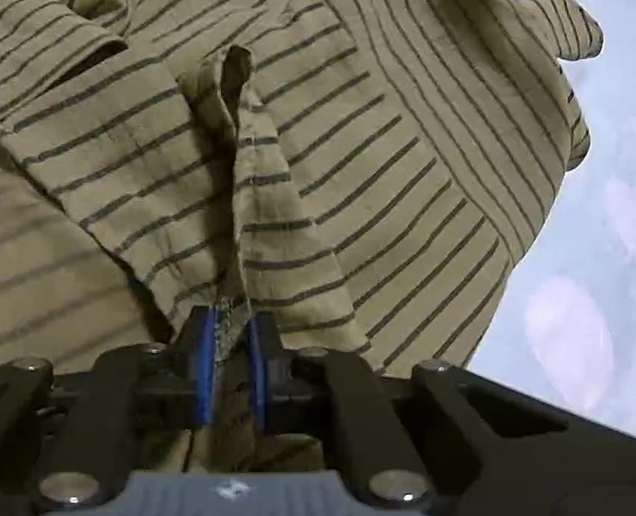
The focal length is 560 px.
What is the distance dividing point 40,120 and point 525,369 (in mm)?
196

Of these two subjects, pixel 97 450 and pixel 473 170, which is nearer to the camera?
pixel 97 450

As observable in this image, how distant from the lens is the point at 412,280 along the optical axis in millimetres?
195

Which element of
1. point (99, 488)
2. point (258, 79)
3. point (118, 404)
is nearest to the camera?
point (99, 488)

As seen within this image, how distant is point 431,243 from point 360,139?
46 millimetres

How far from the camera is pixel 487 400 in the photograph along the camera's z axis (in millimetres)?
80

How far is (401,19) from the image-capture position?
0.732ft

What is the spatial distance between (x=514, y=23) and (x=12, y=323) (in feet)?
0.745

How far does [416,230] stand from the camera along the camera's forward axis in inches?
7.98

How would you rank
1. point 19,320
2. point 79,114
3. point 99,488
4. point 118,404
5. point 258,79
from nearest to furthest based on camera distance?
point 99,488
point 118,404
point 19,320
point 79,114
point 258,79

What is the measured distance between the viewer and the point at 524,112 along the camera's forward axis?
0.234 meters

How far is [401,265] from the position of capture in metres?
0.195

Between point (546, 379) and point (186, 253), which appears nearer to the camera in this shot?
point (186, 253)

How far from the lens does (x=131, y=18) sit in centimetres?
18.7

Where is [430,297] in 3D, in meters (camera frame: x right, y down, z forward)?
(0.040, 0.015, 0.197)

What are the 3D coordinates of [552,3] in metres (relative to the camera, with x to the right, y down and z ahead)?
(0.134, -0.134, 0.266)

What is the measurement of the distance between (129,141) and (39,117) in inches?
1.12

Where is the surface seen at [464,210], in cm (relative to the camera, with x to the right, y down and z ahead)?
(5.8, -1.8, 21.7)

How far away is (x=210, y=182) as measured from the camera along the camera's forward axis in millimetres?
163

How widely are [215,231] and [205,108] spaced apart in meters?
0.038

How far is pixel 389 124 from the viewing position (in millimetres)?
211

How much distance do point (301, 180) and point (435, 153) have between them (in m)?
0.064

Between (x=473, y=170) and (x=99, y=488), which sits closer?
(x=99, y=488)
